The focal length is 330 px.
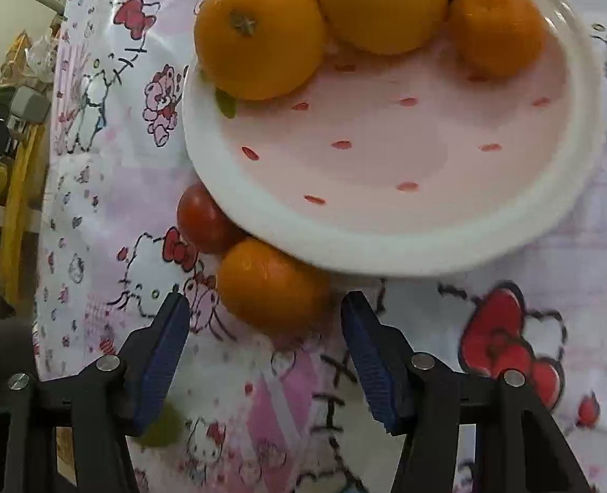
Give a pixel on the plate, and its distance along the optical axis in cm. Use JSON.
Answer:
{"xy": [384, 251], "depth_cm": 10.2}

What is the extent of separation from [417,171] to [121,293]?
163mm

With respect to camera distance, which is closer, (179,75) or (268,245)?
(268,245)

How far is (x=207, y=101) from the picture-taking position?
14.3cm

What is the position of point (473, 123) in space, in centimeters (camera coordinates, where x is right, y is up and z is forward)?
(7.3, 4.9, 11.7)

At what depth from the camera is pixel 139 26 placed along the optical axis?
17.6cm

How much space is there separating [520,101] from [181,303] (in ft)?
0.520

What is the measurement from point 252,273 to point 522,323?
10.3cm

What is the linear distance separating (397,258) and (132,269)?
0.457 feet

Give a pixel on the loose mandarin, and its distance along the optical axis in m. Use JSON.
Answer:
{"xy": [273, 285], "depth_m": 0.112}

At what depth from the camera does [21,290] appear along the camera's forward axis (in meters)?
0.985

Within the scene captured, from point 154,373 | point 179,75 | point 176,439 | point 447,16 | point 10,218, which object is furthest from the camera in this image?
point 10,218

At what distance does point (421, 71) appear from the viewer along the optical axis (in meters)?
0.128

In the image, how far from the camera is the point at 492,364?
0.101m

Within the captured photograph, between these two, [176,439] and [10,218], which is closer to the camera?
[176,439]

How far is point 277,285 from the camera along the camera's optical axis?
0.368ft

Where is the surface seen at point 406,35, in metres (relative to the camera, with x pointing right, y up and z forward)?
(0.046, 0.086, 0.111)

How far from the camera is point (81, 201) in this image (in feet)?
0.579

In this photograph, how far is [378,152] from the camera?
0.431 ft
